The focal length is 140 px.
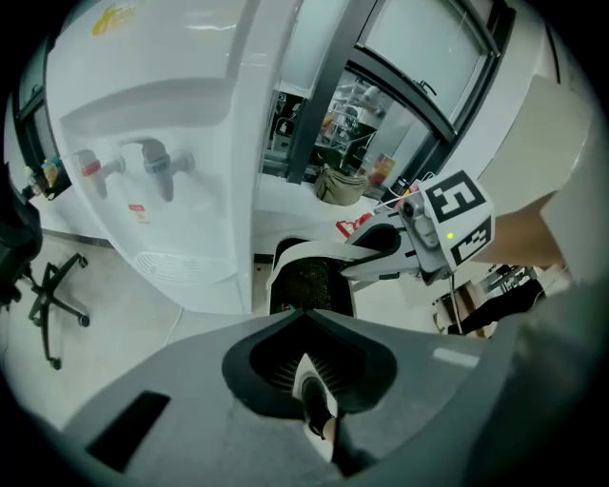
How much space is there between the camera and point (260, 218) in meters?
0.552

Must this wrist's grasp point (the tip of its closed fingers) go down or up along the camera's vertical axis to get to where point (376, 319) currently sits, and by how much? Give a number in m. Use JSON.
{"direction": "down", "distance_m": 0.440}

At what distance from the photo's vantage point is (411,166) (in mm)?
928

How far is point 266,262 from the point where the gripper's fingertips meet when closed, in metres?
0.735

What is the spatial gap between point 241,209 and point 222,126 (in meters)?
0.092

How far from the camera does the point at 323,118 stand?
49.6 cm

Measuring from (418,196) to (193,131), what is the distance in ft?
0.838

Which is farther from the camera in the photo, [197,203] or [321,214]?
[321,214]

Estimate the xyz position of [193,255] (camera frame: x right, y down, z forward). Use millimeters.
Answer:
(-222, 29, 246)

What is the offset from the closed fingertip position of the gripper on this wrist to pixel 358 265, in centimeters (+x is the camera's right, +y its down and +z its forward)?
(6.1, -2.1, 6.8)

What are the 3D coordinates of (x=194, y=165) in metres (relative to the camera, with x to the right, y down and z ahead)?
(-0.122, -0.084, 0.126)

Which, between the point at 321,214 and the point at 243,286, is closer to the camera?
the point at 243,286

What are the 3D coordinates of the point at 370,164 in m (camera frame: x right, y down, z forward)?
(0.547, -0.642, 1.048)

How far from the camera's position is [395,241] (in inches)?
6.47

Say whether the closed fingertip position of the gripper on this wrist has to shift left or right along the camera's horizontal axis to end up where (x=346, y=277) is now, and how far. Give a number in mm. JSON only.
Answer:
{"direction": "right", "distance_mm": 50}

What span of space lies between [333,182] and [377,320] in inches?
33.52

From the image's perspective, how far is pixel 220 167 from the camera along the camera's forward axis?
0.438 feet

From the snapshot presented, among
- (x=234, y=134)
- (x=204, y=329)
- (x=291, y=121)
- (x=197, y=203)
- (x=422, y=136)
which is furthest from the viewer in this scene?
(x=422, y=136)

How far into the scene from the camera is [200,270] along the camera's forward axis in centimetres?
24.6

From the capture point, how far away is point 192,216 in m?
0.177

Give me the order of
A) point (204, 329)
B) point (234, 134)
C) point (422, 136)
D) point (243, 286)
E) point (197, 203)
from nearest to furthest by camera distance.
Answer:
point (234, 134) → point (197, 203) → point (243, 286) → point (204, 329) → point (422, 136)

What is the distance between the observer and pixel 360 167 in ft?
3.453

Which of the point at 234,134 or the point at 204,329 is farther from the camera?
the point at 204,329

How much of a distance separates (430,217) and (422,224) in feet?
0.047

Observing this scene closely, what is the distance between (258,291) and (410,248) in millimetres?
700

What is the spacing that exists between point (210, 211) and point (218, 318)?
605 millimetres

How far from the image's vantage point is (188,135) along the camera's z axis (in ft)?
0.326
